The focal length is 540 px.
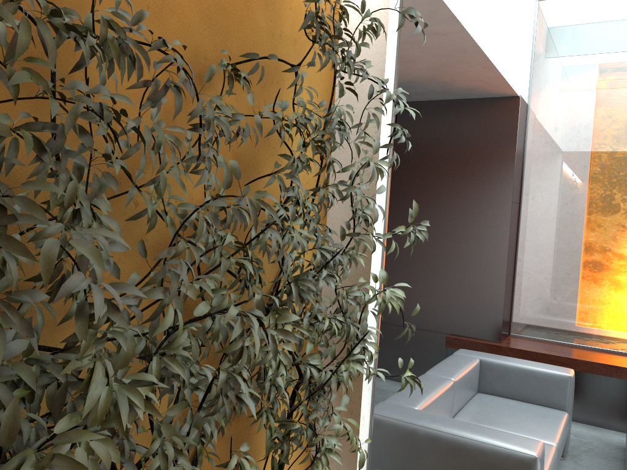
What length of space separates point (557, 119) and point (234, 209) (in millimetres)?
5139

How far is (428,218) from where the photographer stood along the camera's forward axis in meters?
5.66

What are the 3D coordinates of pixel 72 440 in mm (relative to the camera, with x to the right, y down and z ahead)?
(-370, 316, 833)

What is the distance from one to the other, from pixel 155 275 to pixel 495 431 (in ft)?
7.67

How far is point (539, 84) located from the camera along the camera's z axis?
556 cm

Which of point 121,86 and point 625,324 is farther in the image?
point 625,324

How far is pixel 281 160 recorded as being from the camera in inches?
88.7

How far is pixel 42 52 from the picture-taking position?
1.32 meters

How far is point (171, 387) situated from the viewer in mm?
1356

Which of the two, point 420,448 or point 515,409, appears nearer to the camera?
point 420,448

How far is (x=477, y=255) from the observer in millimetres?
5404

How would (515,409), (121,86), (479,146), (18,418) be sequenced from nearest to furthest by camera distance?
1. (18,418)
2. (121,86)
3. (515,409)
4. (479,146)

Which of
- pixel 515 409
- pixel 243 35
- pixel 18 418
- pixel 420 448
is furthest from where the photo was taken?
pixel 515 409

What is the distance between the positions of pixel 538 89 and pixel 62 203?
5.43 m

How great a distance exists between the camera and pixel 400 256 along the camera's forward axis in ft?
19.1

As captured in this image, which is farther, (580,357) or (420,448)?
(580,357)

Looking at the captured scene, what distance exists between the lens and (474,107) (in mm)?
5423

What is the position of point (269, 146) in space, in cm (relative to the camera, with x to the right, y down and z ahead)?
(-18, -35, 217)

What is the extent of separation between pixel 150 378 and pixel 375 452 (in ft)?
7.41

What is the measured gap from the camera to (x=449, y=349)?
556 cm

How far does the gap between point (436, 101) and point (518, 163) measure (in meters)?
1.04

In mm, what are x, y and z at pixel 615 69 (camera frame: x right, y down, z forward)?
(2906, -1593, 5221)

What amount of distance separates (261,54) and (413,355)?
4.36m
